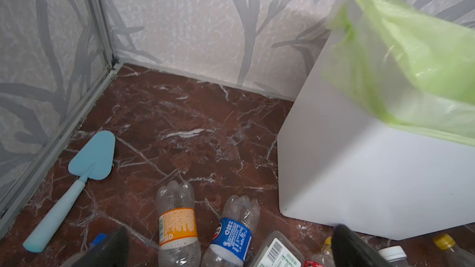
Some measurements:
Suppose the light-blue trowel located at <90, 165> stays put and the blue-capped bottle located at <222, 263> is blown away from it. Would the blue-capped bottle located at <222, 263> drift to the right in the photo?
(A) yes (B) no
A
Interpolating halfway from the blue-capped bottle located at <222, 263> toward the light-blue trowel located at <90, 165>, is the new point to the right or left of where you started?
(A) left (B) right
A
